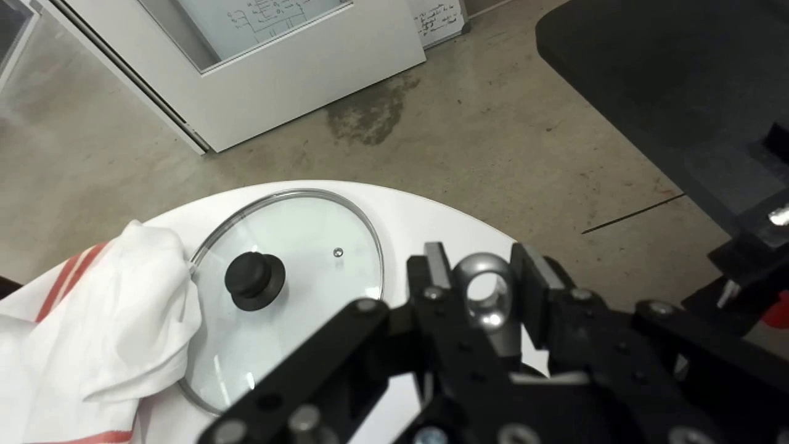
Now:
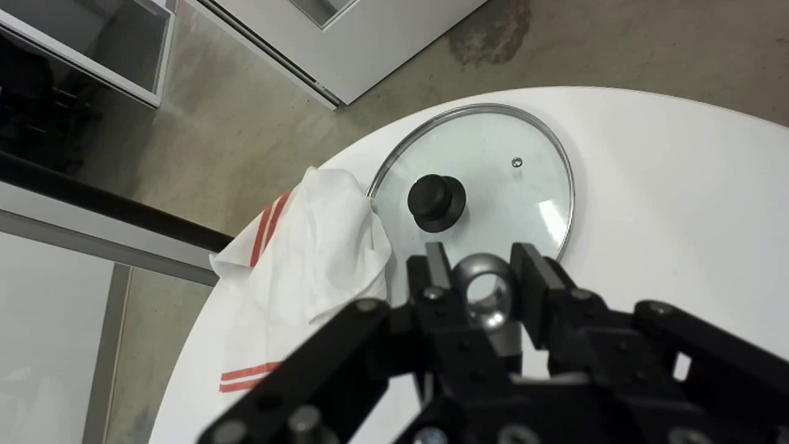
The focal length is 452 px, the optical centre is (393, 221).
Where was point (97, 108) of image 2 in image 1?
out of view
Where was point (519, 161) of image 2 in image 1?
[340, 252]
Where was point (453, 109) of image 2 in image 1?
[293, 189]
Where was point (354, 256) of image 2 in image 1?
[156, 327]
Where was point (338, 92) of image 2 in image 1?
[208, 138]
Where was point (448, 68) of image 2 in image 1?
[324, 138]
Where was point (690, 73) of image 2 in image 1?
[520, 187]
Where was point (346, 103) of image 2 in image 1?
[216, 151]
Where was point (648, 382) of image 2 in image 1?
on the gripper
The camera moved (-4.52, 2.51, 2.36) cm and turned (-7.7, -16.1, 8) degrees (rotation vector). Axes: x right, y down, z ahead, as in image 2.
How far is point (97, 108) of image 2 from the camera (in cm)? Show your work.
In image 1: out of view, so can't triangulate
Depth ≈ 479.1 cm
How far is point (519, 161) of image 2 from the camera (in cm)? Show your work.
In image 1: (340, 252)
Lens distortion: small
With the camera's turn undone = (340, 252) rotated by (7.7, 16.1, -8) degrees = (468, 189)
Disparity in x = 468 − 519 = -51 px
Pixels from centre = 468 − 393 = 75 px
Depth = (focal length × move right − pixels from centre × move ahead) / disparity = (452 × (-4.52) − 75 × 2.36) / (-51) = (-2043.04 − 177) / (-51) = -2220.04 / (-51) = 43.5 cm
